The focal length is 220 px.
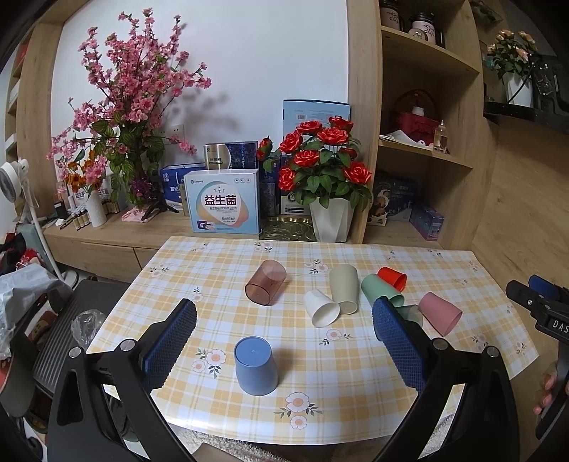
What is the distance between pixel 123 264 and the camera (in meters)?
0.828

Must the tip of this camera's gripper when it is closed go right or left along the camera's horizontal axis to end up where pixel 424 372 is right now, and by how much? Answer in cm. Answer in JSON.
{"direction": "right", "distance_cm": 5.3}

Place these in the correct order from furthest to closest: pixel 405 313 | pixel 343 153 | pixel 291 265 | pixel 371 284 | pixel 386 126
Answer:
1. pixel 386 126
2. pixel 291 265
3. pixel 343 153
4. pixel 371 284
5. pixel 405 313

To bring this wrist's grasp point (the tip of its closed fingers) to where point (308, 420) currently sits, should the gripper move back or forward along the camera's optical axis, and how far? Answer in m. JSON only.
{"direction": "forward", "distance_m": 0.126}

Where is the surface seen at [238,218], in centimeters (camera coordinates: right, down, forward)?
(-16.9, -6.7, 80.9)

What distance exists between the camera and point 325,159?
53.8 centimetres

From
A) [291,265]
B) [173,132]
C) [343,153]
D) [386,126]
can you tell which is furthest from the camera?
[173,132]

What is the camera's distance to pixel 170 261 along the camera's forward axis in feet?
2.043

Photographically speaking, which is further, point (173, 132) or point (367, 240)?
point (173, 132)

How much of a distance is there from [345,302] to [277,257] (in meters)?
0.283

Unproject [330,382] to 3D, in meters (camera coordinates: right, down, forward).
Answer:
(0.085, 0.262, 0.321)

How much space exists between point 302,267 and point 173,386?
45.9 cm

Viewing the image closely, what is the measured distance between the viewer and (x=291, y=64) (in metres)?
0.747

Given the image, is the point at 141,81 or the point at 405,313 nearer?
the point at 405,313

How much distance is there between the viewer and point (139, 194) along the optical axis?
93.8cm

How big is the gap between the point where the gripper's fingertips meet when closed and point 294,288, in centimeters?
43.0

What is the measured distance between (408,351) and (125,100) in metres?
1.109

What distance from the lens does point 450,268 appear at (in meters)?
0.603

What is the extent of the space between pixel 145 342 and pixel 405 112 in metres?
0.987

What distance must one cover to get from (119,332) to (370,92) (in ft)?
3.097

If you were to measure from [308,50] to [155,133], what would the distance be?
34.05 inches

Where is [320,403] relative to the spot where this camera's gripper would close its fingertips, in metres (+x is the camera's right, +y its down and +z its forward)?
(0.063, 0.248, 0.154)

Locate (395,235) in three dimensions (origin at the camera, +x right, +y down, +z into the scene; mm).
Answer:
(480, -1, 848)

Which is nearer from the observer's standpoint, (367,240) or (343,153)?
(343,153)

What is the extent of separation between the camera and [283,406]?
282 millimetres

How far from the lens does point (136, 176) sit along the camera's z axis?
0.893 m

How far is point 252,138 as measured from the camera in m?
0.935
